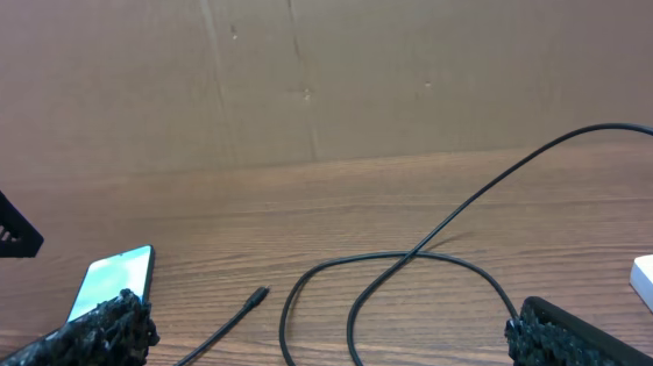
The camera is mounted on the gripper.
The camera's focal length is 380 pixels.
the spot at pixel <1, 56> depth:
69.0 cm.
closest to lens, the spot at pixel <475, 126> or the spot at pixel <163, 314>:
The spot at pixel <163, 314>.
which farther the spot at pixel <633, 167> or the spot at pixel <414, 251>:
The spot at pixel <633, 167>.
